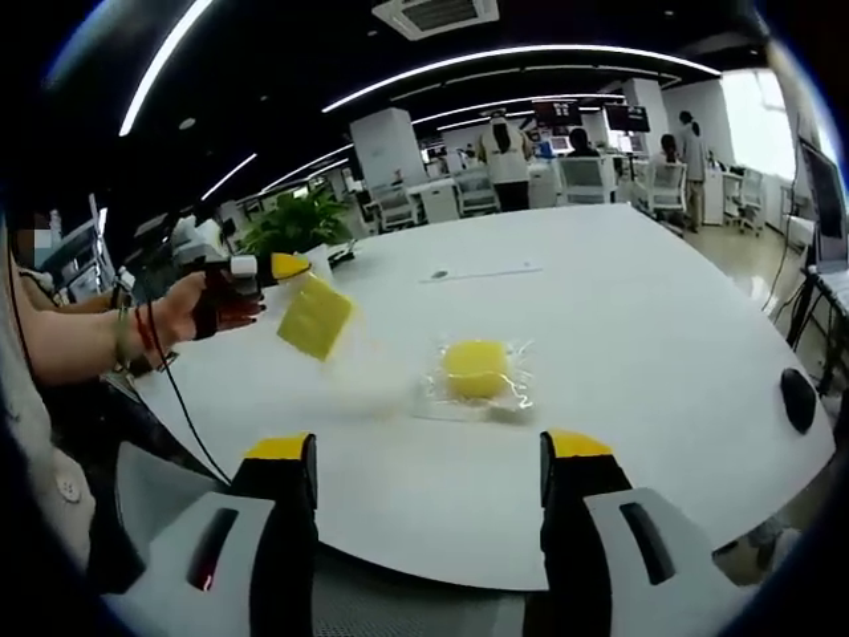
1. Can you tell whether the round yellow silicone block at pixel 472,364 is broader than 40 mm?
Yes
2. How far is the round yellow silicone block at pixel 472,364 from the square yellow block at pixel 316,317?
Approximately 193 mm
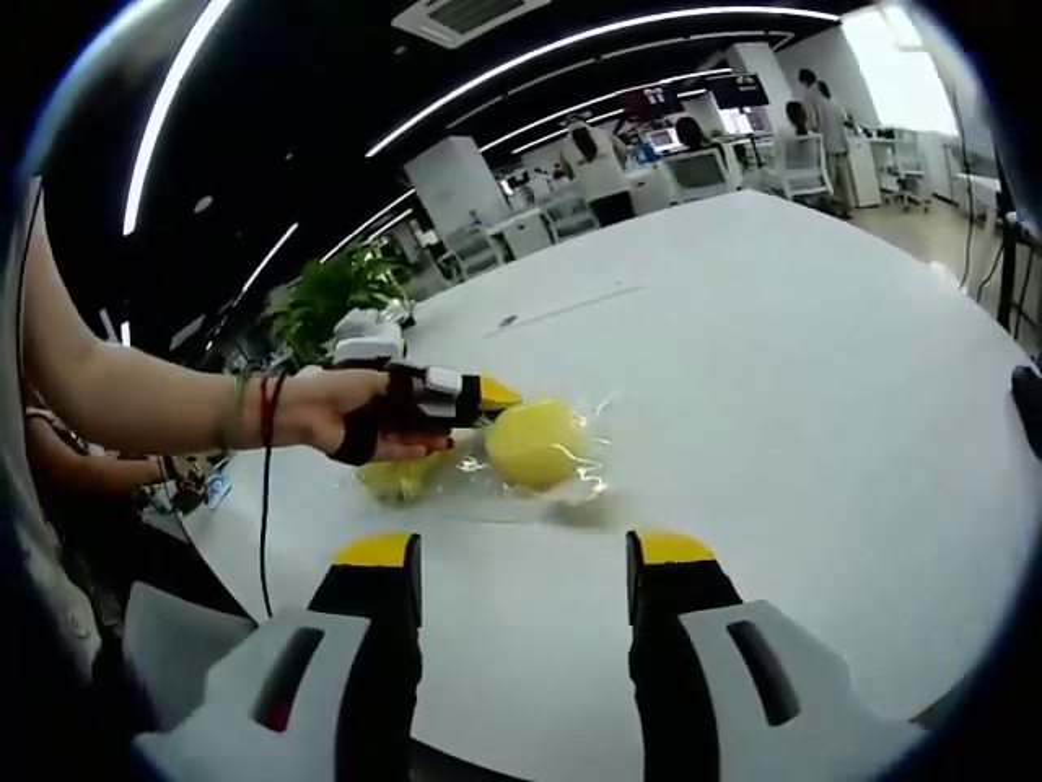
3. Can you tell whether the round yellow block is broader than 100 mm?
No
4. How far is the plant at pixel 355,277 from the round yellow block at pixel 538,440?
Approximately 722 mm
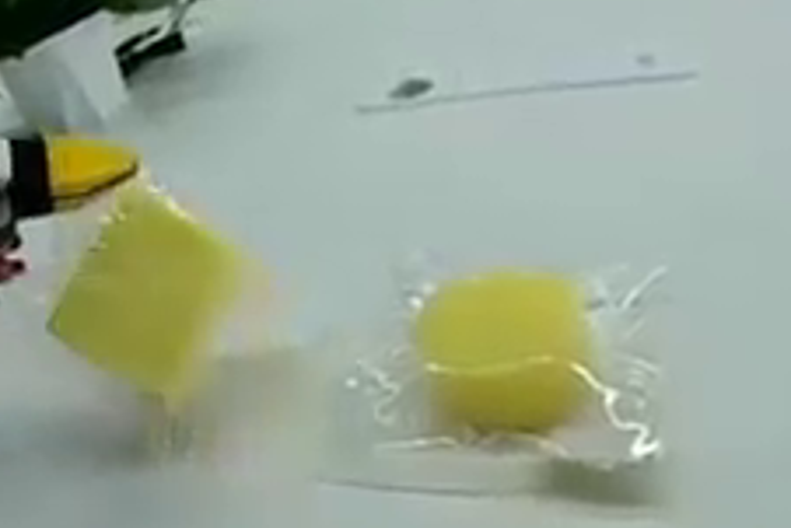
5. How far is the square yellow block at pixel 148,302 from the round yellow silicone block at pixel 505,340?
Approximately 175 mm
